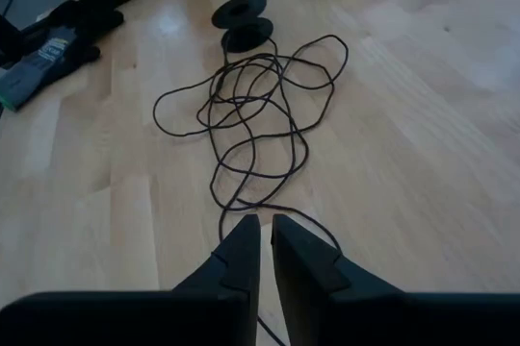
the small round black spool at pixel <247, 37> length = 6.7 cm
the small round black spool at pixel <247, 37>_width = 2.9 cm
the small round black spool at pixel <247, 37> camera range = 37.4 cm
